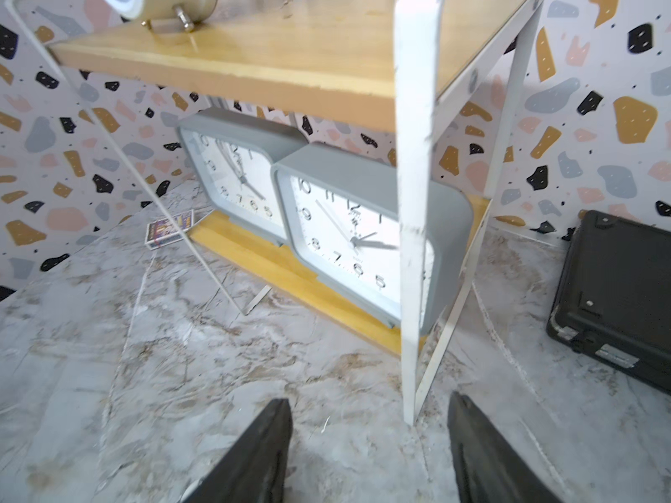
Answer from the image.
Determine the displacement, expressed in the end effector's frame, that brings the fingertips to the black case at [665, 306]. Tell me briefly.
You'd move 338mm to the right, 111mm down and 203mm forward.
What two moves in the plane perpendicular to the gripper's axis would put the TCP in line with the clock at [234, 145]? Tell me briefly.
The gripper should go 120mm to the left and 54mm up.
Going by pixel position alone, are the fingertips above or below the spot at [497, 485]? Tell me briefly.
The fingertips appear above the spot at [497, 485] in the picture.
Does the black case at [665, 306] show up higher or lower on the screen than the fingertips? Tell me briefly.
The black case at [665, 306] is higher in the picture.
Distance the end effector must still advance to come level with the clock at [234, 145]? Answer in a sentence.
In the gripper's forward direction, the gap from the tips to the clock at [234, 145] measures 194mm.
